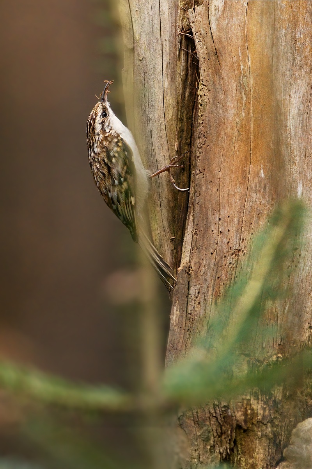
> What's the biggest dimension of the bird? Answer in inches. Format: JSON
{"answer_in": 5}
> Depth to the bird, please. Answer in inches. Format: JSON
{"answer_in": 14}
